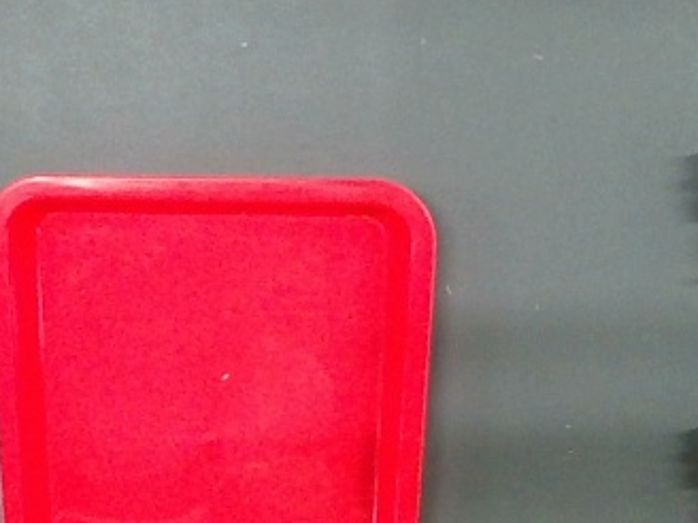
Looking at this photo, what's the depth of the red tray at (207, 434)? [centimetres] Return JSON.

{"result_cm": 51.6}

The spot at pixel (605, 211): less than 97 cm from camera? Return JSON.

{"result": true}

In this photo, does the spot at pixel (252, 502) lie less than 74 cm from the point the shot was taken from? Return JSON.

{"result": true}

What's the depth to the spot at pixel (616, 120)? [centimetres] Return JSON.

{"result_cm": 50.3}

Less than 30 cm from the camera: is that where the spot at pixel (252, 456) is? Return JSON.

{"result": false}

